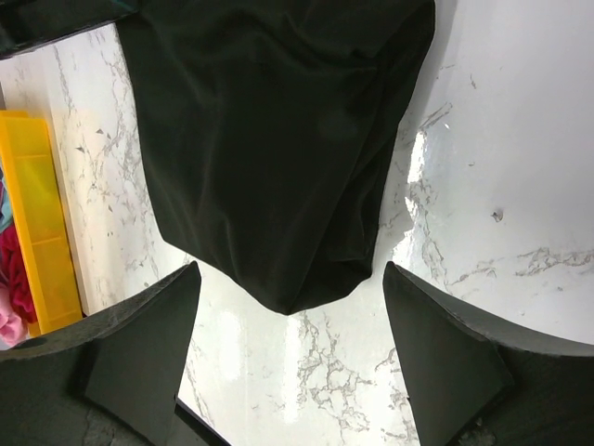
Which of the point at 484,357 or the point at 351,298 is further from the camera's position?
the point at 351,298

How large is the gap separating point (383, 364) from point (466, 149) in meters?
0.14

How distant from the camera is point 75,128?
450 mm

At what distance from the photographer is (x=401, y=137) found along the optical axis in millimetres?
194

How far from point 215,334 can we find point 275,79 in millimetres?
253

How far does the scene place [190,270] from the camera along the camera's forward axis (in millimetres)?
138

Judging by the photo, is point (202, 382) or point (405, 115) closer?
point (405, 115)

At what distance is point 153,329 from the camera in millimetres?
100

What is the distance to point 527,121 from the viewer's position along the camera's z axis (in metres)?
0.16

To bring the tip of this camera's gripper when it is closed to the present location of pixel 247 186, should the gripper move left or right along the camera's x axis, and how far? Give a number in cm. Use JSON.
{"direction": "left", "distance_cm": 2.6}

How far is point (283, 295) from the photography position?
0.610ft

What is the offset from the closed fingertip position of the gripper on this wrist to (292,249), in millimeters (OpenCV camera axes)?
(1, -8, 37)

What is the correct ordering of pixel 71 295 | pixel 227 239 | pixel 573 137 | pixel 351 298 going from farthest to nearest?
pixel 71 295, pixel 351 298, pixel 227 239, pixel 573 137

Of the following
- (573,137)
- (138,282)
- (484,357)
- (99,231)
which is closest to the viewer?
(484,357)

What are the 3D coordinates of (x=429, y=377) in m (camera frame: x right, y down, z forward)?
(0.037, 0.042, 0.099)

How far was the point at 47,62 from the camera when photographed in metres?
0.46

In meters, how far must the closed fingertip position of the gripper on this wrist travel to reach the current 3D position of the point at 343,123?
0.08

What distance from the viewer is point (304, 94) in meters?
0.20

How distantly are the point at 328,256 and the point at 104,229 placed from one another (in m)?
0.38

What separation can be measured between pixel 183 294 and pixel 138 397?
4.0 centimetres

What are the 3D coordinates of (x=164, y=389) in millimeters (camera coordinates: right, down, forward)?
(-39, 50, 108)

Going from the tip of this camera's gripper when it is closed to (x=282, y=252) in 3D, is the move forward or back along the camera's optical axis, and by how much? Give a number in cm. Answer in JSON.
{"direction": "forward", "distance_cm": 4.0}

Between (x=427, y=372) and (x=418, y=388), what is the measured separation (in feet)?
0.04

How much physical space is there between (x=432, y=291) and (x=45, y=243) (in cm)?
58.7

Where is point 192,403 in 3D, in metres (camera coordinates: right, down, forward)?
(-0.121, 0.211, 0.423)

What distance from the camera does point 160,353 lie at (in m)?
0.10
